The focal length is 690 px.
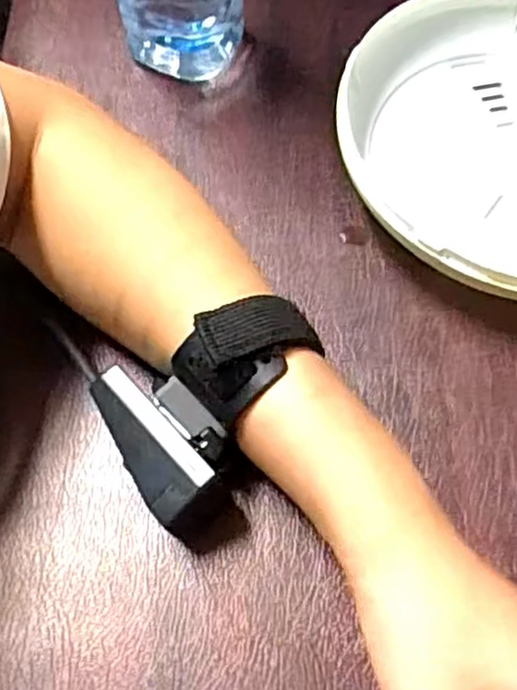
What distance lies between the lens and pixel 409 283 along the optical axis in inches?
13.71

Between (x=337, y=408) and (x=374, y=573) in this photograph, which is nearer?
(x=374, y=573)

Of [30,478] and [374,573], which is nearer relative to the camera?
[374,573]

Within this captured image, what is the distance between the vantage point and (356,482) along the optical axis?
0.239 metres

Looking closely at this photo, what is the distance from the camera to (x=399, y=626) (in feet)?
0.712

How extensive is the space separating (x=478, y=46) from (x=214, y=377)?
0.965 feet

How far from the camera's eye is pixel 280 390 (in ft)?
0.831

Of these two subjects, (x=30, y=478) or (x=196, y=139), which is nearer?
(x=30, y=478)

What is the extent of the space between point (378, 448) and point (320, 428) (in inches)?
0.89

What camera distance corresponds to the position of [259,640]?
270 mm

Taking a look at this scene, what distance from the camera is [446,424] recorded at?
1.032 feet

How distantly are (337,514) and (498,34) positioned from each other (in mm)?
328

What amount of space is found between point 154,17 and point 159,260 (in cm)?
20.8

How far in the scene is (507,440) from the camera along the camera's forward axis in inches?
12.24

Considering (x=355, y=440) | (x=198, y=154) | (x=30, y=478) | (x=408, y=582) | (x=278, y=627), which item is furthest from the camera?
(x=198, y=154)

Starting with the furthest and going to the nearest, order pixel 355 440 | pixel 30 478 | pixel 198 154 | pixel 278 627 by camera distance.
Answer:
pixel 198 154 → pixel 30 478 → pixel 278 627 → pixel 355 440

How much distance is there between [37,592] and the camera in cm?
28.2

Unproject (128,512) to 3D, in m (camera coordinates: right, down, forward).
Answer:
(-0.055, 0.073, 0.299)

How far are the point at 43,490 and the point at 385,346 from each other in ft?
0.554

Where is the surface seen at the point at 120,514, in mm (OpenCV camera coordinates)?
(-59, 73, 298)

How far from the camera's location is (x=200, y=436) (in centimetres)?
27.5

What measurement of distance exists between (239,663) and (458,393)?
0.156 m

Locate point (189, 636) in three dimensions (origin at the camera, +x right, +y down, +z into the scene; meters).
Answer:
(-0.027, 0.117, 0.271)
